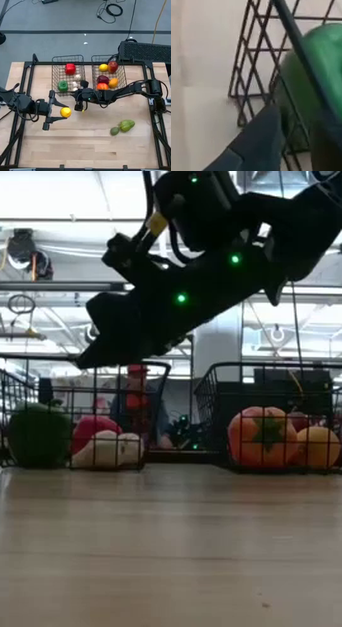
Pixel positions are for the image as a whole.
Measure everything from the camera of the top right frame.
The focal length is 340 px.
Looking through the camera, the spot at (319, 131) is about 9 centimetres away.
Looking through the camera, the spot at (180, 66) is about 26 centimetres away.
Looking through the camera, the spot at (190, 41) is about 28 centimetres away.
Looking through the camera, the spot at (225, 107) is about 25 centimetres away.
